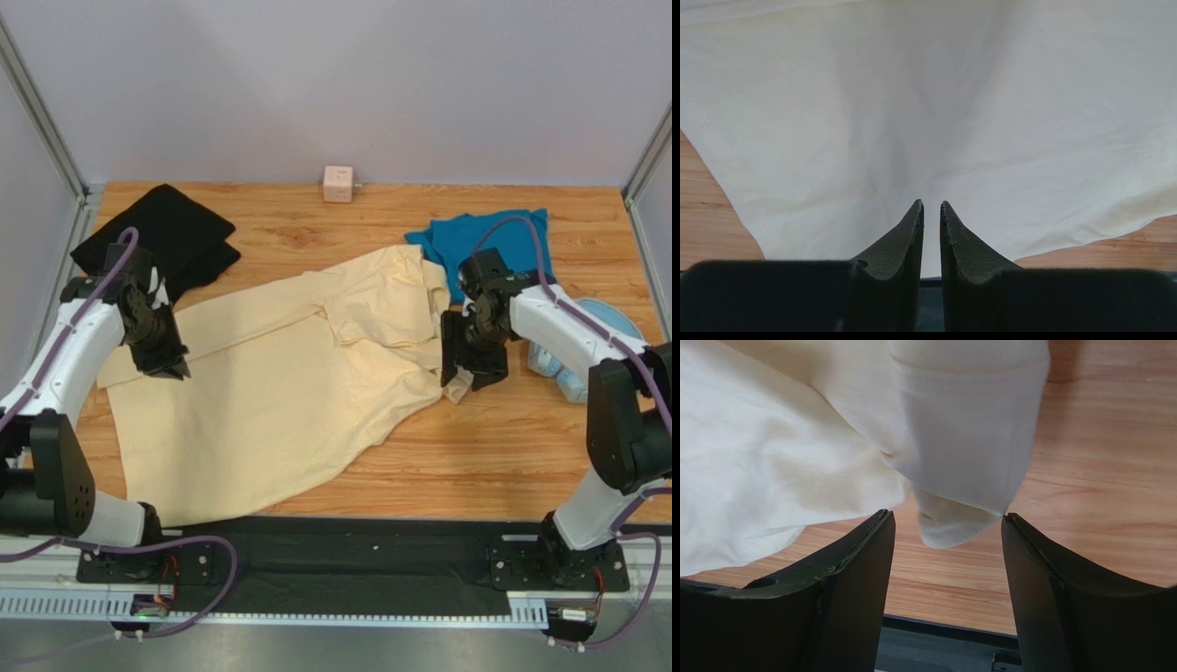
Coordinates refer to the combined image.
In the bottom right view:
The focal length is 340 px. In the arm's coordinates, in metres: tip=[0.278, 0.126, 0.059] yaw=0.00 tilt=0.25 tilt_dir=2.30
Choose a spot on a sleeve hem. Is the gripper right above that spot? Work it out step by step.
Sleeve hem: at (966, 425)
Where the gripper would land: (956, 475)
Gap right in the picture: about 0.004 m
Gap up in the picture: about 0.028 m
Picture right, in the arm's axes = (cos(yaw), sin(yaw)) = (cos(0.00), sin(0.00)) = (1.000, 0.000)
Picture up, in the arm's axes = (-sin(yaw), cos(yaw)) = (0.000, 1.000)
Move = gap right * picture right + gap up * picture up = 0.004 * (1.000, 0.000) + 0.028 * (0.000, 1.000) = (0.004, 0.028) m
Target = tip + move = (0.278, 0.126) + (0.004, 0.028) = (0.282, 0.154) m
Distance to move = sqrt(0.004^2 + 0.028^2) = 0.028 m
Lined up (within 0.02 m)? 0.028 >= 0.02, so no
